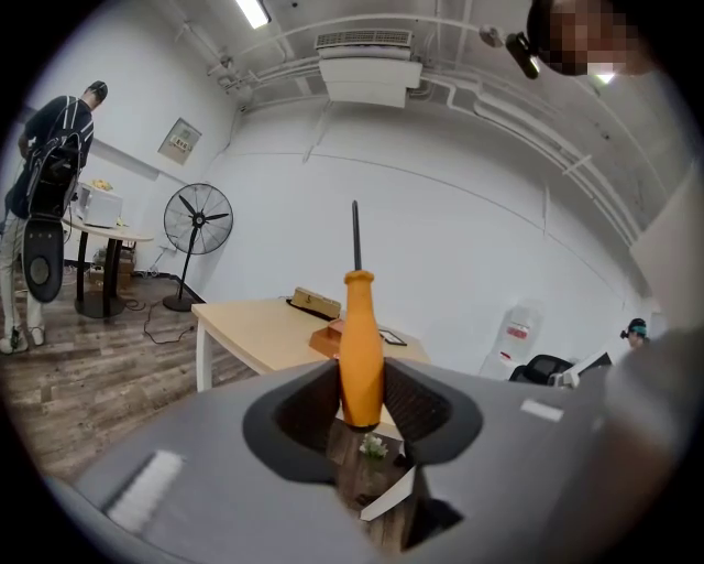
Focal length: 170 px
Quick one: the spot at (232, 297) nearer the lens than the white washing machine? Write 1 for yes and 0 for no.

not in the image

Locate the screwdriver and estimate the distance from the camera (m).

(360, 354), 0.10 meters

